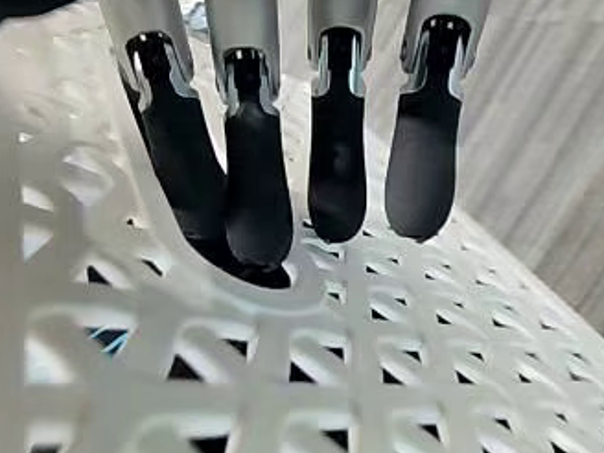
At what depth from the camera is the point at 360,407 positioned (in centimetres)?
10.7

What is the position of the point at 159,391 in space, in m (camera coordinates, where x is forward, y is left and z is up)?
(0.087, 0.021, -0.025)

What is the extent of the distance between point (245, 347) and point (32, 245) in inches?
1.62

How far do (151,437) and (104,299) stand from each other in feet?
0.09

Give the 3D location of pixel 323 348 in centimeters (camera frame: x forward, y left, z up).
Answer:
(11.9, -0.4, -2.5)

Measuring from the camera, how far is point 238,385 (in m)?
0.10

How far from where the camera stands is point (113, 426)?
0.08 metres

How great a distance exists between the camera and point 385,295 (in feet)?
0.51

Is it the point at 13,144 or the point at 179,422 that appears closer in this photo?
the point at 179,422

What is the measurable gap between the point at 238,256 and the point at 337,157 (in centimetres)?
3.0

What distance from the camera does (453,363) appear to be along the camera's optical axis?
140 millimetres

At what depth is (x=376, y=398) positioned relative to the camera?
0.11 meters

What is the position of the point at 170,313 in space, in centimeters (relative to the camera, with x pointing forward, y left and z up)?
(10.3, 2.3, -1.5)

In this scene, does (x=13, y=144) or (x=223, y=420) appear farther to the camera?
(x=13, y=144)

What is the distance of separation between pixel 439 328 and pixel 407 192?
51 mm

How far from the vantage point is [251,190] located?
0.11 meters

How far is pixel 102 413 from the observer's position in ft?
0.26

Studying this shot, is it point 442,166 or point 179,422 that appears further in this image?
point 442,166

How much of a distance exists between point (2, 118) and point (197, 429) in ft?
0.28

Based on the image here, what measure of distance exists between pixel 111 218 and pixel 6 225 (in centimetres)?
2.3

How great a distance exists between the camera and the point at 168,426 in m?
0.08
